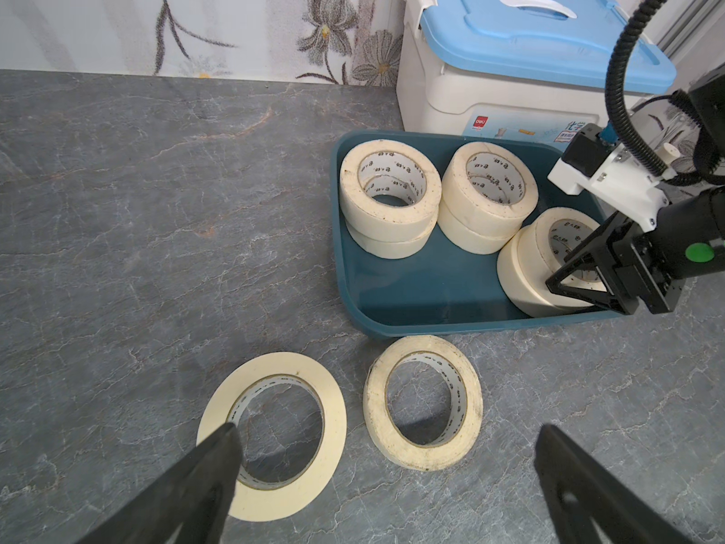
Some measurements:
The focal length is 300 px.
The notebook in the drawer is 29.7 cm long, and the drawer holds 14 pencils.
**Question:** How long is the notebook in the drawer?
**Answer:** The notebook is 29.7 cm long.

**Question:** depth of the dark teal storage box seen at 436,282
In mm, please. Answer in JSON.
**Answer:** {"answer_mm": 374}

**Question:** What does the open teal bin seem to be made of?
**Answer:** Plastic

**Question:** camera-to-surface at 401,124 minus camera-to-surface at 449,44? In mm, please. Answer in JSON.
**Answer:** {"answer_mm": 205}

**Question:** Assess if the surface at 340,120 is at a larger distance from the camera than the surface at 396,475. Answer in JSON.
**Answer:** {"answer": true}

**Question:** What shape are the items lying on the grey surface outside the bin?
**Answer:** Round rings

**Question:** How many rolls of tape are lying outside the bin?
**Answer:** Two

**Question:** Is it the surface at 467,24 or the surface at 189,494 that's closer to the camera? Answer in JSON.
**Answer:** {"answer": "surface at 189,494"}

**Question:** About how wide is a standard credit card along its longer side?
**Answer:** About 8.6 cm

